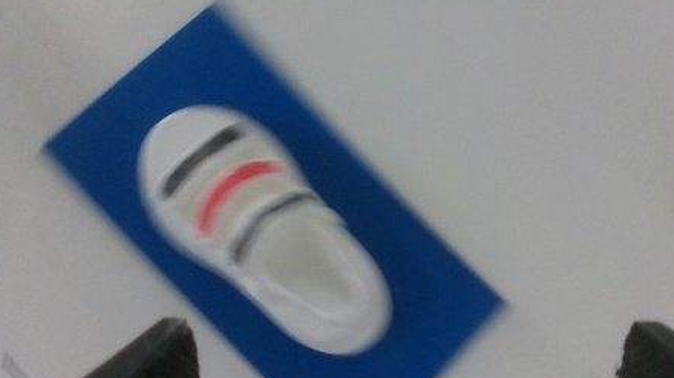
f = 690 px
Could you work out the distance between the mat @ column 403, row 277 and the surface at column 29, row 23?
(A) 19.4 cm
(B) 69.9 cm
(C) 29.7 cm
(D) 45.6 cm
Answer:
A
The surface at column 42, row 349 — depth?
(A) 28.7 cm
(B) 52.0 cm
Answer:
A
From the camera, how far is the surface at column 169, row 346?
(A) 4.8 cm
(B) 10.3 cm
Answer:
B
